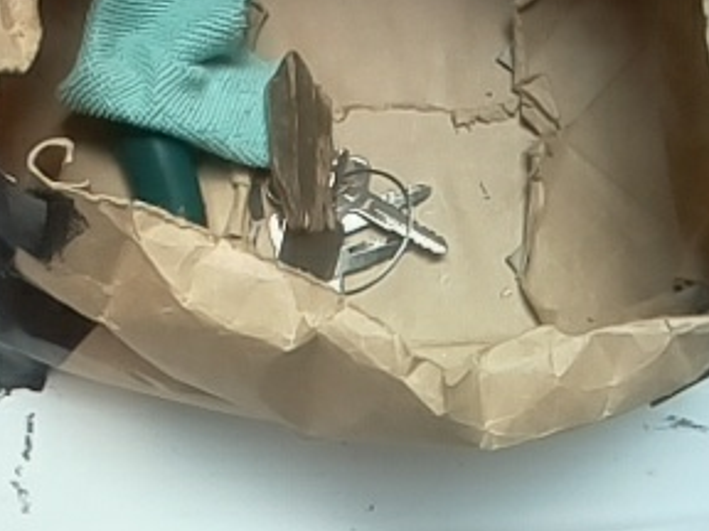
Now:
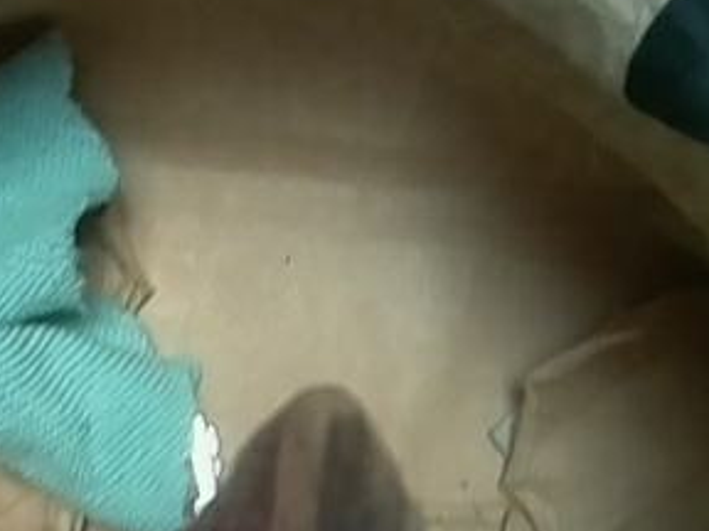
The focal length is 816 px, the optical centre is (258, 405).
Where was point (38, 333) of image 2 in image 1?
[212, 19]
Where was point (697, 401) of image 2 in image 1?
[625, 12]
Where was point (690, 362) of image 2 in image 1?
out of view
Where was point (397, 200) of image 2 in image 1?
out of view
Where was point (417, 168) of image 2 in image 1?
out of view
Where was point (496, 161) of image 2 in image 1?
out of view
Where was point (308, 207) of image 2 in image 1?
out of view
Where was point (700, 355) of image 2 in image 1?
out of view
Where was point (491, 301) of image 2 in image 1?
out of view
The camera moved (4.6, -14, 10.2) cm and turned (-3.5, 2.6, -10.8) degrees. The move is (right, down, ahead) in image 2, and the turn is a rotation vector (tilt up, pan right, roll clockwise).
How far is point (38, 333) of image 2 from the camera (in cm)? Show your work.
In image 1: (212, 19)
Lens distortion: small
With the camera's turn undone = (212, 19) rotated by (3.5, -2.6, 10.8) degrees = (253, -50)
Parallax in y = -50 - 333 = -383 px
Pixels from centre = -50 - 405 = -455 px
Depth = (focal length * move down - pixels from centre * move ahead) / parallax = (816 * (-14) - (-455) * 10.2) / (-383) = (-11424 - (-4641)) / (-383) = -6783 / (-383) = 17.7 cm
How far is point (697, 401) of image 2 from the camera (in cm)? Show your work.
In image 1: (625, 12)
Lens distortion: too large to triangulate
Depth by eye ≈ 19.7 cm
